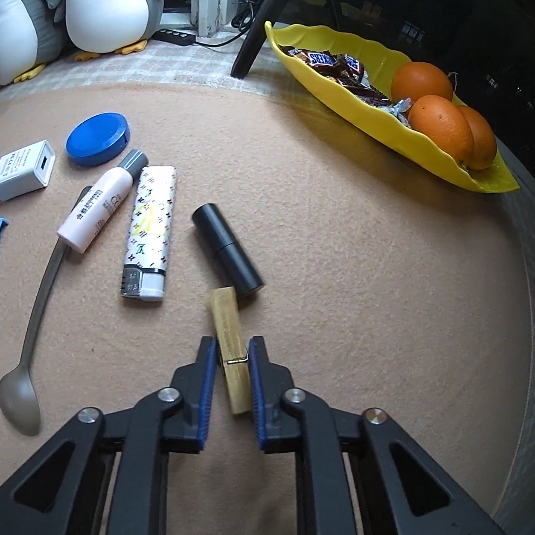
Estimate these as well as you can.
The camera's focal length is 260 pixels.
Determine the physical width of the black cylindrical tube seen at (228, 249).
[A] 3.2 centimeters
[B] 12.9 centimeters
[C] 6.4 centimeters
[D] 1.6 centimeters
D
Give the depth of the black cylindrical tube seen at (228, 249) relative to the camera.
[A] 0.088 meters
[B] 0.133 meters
B
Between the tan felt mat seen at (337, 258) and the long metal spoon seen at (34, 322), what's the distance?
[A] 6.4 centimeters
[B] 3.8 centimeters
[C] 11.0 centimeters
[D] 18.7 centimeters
D
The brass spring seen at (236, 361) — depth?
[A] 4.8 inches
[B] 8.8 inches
A
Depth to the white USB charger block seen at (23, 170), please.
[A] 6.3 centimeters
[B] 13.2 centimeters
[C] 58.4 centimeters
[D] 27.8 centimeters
B
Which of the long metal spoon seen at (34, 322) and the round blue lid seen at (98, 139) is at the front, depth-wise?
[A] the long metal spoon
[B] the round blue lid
A
